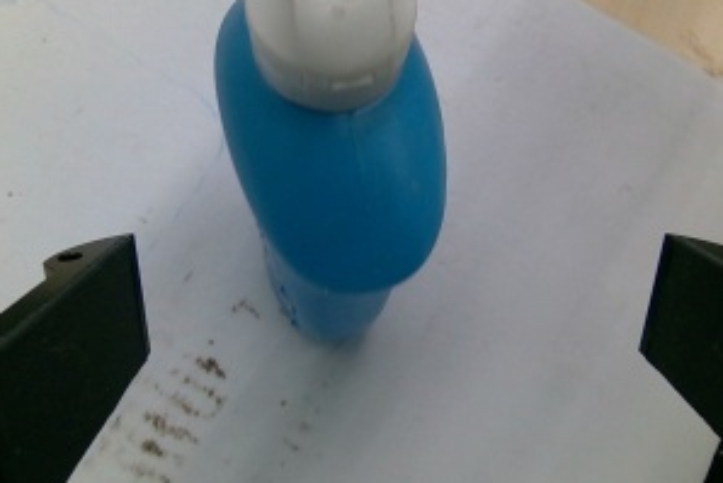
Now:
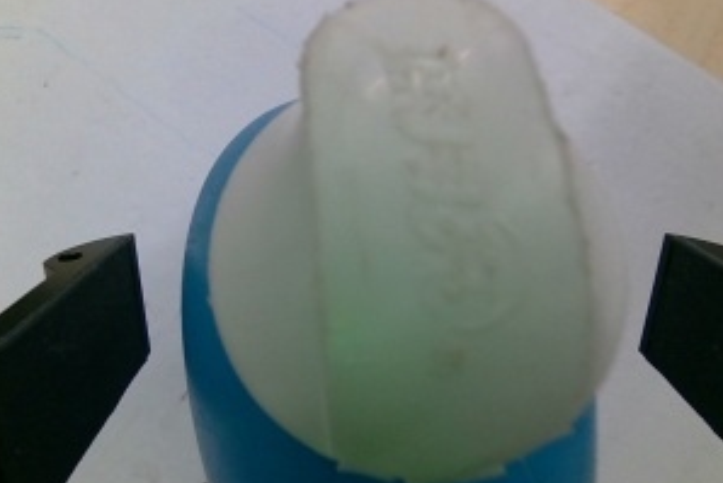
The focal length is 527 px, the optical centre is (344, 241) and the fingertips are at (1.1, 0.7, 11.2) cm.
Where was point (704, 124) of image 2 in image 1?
[586, 45]
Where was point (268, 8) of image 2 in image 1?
out of view
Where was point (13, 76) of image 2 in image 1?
[14, 34]
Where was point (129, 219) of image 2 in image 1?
[129, 145]
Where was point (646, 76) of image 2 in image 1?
[540, 9]
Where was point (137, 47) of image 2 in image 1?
[119, 5]
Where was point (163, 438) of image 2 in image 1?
[174, 310]
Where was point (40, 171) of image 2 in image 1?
[49, 111]
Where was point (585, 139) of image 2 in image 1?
[494, 61]
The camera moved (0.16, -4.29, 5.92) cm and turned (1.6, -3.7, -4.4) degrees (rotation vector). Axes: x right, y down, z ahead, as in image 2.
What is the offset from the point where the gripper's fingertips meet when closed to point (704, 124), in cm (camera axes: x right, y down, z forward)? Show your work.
In image 1: (586, 45)
Lens distortion: small
Without the rotation = (586, 45) rotated by (-1.6, 3.7, 4.4) degrees = (640, 76)
Shift in x = 640 - 704 = -64 px
Pixels from centre = 640 - 344 = 296 px
Depth = (focal length * move right - pixels from centre * move ahead) / shift = (527 * 0.16 - 296 * 5.92) / (-64) = (84.32 - 1752.32) / (-64) = -1668 / (-64) = 26.1 cm
Right of the camera ~ 18.1 cm
Down from the camera ~ -5.8 cm
Offset = (right, down, depth) - fingertips = (18.1, -5.8, 26.1) - (1.1, 0.7, 11.2) = (17.0, -6.5, 14.9) cm
Between the fingers? no
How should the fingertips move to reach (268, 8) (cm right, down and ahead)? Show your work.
In image 1: out of view, so can't triangulate
Estimated depth ~ 27.1 cm
Right of the camera = (x - centre x) * depth / focal length = (268 - 344) * 27.1 / 527 = -3.9 cm
Down from the camera = (y - centre y) * depth / focal length = (8 - 241) * 27.1 / 527 = -12.0 cm
Offset = (right, down, depth) - fingertips = (-3.9, -12.0, 27.1) - (1.1, 0.7, 11.2) = (-5.0, -12.7, 15.9) cm
Between the fingers? no
